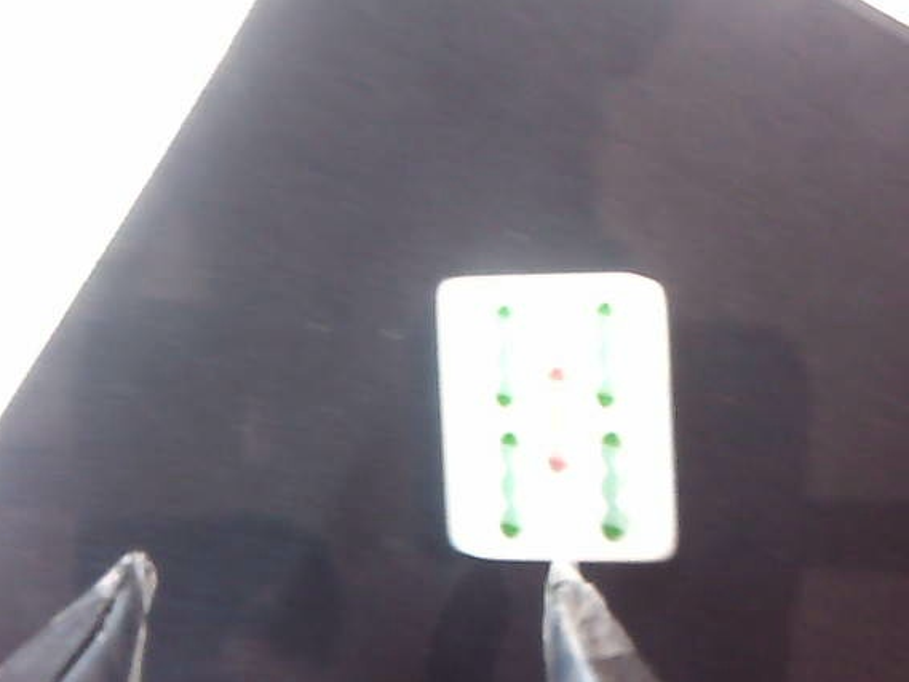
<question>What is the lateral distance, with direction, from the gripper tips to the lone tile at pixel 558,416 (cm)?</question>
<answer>Right by 3 cm.</answer>
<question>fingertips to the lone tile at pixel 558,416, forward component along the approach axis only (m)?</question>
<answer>Approx. 0.03 m.</answer>
